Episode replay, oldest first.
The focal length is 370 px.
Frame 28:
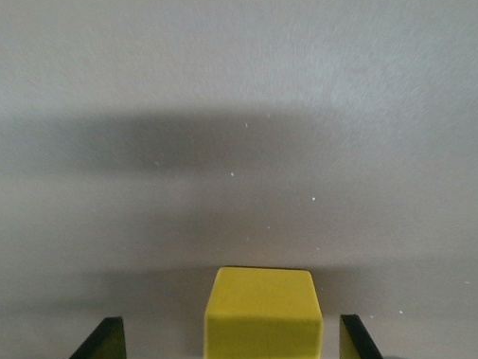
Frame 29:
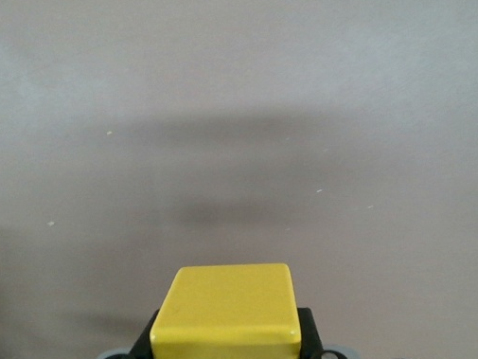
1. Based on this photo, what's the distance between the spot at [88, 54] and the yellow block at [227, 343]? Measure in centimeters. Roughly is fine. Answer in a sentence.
My estimate is 41 centimeters.
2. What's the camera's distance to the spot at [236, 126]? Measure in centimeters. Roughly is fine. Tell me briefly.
Around 41 centimeters.
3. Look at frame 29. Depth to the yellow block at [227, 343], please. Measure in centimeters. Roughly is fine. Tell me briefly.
Somewhere near 12 centimeters.
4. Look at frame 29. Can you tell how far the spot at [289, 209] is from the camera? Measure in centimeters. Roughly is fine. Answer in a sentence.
The depth is 42 centimeters.
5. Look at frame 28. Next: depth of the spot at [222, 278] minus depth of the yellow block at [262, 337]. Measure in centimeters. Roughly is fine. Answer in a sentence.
I'd say 3 centimeters.
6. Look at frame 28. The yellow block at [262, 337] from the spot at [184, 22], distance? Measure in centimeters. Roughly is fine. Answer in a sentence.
It comes to 15 centimeters.
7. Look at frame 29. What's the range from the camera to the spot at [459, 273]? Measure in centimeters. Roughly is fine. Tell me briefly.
Close to 40 centimeters.
